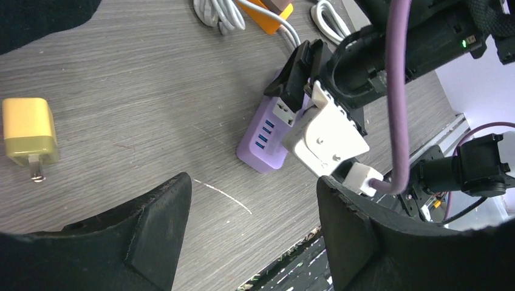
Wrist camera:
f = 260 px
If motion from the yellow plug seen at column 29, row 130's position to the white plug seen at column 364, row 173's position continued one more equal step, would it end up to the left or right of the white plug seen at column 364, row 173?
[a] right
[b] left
a
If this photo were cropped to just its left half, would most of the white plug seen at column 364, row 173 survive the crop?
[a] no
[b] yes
a
